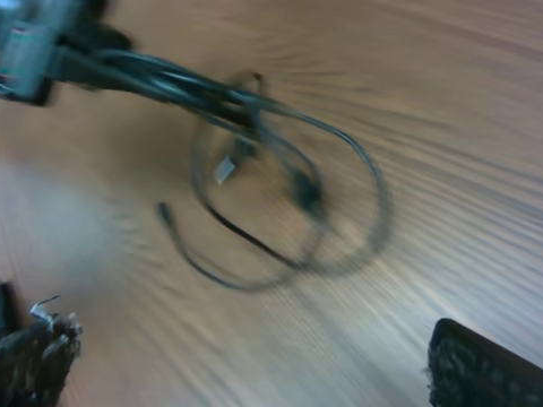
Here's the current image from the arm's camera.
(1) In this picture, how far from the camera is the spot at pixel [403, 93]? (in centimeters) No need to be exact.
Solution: around 35 centimeters
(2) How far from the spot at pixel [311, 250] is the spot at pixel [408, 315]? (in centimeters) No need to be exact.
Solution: around 10 centimeters
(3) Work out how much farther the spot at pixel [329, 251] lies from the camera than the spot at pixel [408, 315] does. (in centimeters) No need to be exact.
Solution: around 4 centimeters
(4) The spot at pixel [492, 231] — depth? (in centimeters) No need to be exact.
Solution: around 28 centimeters
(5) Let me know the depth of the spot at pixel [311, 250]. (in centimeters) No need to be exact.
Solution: around 33 centimeters
